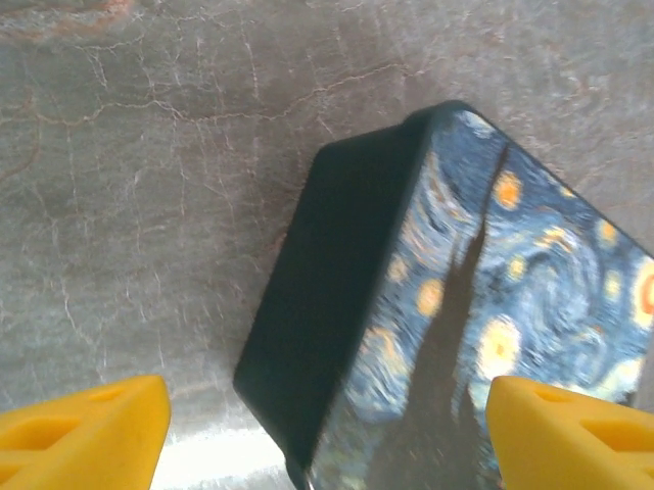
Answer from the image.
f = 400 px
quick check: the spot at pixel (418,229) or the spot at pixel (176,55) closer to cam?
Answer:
the spot at pixel (418,229)
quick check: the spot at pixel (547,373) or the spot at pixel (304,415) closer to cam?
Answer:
the spot at pixel (304,415)
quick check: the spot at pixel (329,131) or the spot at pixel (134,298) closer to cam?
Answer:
the spot at pixel (134,298)
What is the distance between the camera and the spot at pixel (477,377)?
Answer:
approx. 13.5 cm
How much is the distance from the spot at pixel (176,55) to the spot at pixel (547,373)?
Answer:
approx. 18.7 cm
